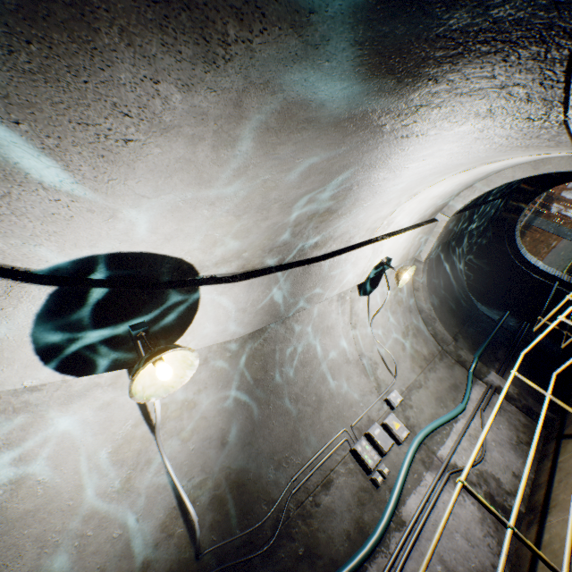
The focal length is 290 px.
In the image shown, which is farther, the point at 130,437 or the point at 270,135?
the point at 130,437

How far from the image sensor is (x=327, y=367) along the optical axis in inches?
188

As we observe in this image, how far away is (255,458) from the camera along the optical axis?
11.9 ft

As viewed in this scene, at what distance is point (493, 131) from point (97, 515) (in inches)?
149

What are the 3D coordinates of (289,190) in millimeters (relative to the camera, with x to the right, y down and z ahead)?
(21, -632, 1898)

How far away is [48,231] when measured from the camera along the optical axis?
4.79 ft

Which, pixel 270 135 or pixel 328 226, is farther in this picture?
pixel 328 226

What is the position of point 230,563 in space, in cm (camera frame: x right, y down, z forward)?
(-56, 277, 285)

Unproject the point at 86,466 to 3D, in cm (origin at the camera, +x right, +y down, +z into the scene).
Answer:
(-165, 149, 236)

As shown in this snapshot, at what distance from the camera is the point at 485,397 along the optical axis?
19.5ft

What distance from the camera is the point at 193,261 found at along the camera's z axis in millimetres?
2260

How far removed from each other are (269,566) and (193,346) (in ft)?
8.28

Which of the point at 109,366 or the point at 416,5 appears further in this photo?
the point at 109,366

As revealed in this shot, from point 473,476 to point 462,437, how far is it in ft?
2.10

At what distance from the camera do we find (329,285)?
4117mm

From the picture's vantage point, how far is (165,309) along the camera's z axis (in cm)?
229

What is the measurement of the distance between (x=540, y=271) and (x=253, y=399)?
39.8 ft

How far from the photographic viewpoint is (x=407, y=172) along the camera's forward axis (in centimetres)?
234

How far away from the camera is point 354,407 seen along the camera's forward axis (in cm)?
482

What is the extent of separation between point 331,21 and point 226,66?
331 mm

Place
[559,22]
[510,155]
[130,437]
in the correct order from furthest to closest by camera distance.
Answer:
[130,437] > [510,155] > [559,22]

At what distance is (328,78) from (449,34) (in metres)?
0.33

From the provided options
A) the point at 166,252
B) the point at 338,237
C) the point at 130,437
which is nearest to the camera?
the point at 166,252
